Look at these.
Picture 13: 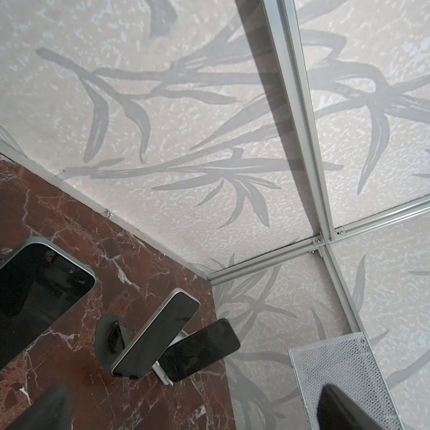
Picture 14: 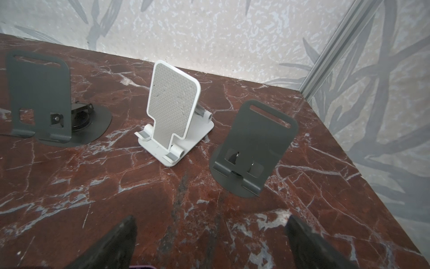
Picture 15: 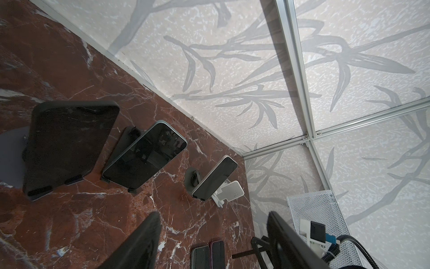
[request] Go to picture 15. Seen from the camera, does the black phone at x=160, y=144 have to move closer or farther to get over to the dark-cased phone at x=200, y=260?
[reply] Farther.
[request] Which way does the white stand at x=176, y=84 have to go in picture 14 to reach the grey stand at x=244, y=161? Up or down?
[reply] Down.
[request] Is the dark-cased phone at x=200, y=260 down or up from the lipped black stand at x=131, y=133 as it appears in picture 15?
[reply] Down.
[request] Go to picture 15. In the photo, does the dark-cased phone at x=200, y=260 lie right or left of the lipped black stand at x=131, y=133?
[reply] Right.
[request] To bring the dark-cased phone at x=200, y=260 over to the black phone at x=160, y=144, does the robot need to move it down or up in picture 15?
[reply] Up.
